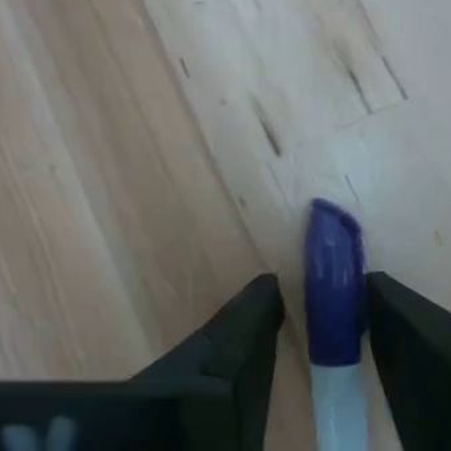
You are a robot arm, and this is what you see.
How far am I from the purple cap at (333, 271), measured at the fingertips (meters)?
My estimate: 0.027 m.
